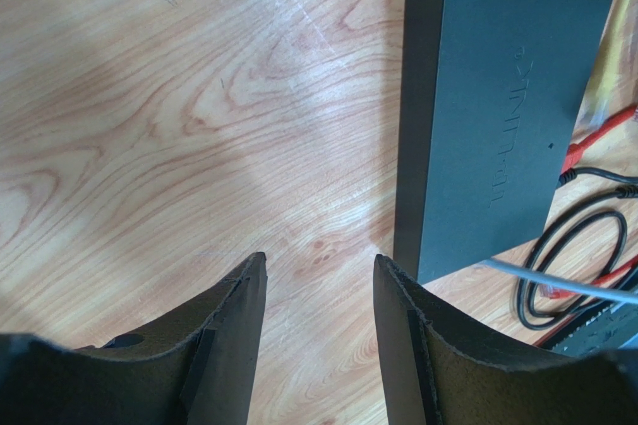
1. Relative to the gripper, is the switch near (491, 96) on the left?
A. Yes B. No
B
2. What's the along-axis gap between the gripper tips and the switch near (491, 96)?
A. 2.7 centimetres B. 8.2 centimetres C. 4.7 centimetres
B
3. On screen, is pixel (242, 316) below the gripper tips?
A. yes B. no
A
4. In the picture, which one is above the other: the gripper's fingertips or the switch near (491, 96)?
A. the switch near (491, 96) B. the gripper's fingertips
A
